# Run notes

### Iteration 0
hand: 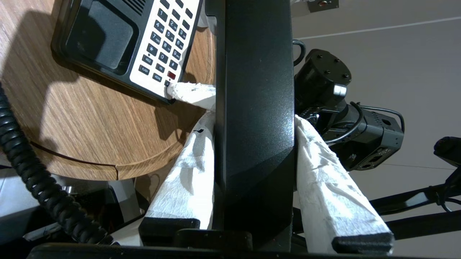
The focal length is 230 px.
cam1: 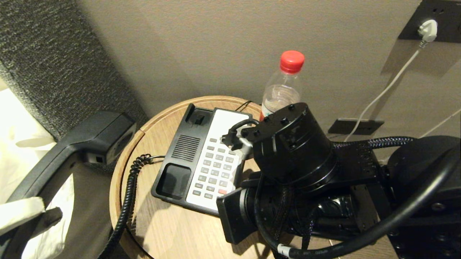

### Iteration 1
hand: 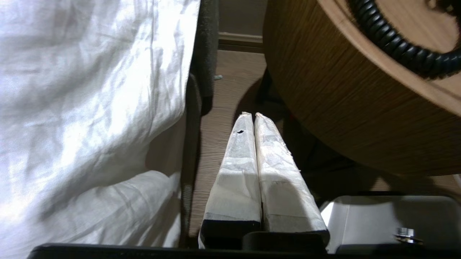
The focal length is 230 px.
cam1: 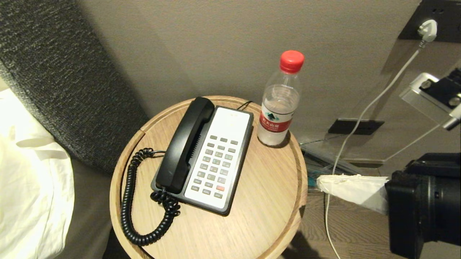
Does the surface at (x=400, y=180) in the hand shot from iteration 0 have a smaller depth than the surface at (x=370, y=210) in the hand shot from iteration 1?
no
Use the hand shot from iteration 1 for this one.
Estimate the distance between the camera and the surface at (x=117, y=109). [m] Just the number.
0.156
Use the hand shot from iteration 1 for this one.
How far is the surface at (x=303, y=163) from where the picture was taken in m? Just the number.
0.788
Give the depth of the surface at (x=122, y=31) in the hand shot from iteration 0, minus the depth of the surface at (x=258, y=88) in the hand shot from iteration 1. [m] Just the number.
-0.585
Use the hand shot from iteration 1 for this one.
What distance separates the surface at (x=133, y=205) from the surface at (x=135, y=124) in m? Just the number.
0.063
